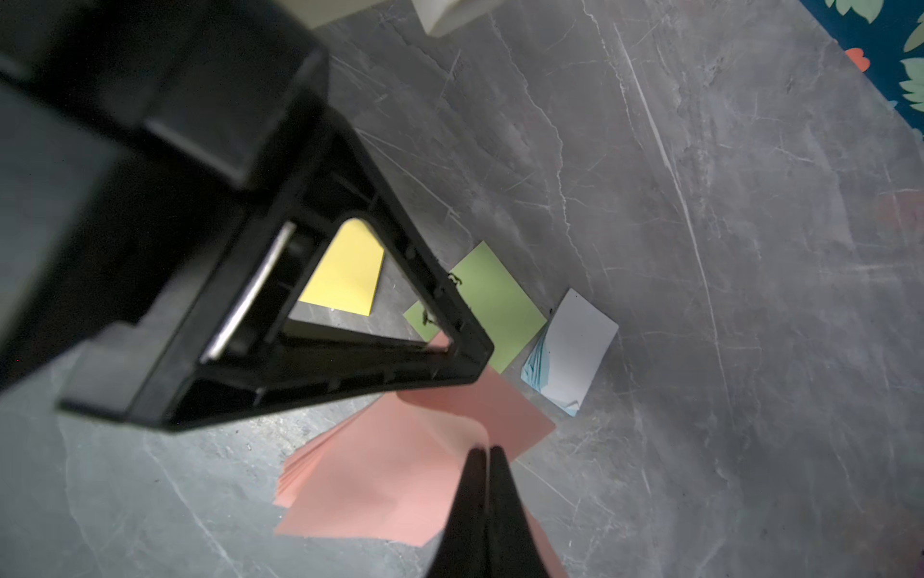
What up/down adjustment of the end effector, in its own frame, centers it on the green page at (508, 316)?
4.1 cm down
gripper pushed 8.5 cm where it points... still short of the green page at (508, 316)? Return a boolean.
True
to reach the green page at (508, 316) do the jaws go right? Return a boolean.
True
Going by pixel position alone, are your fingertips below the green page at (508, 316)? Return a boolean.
True
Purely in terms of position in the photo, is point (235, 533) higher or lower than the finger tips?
Lower
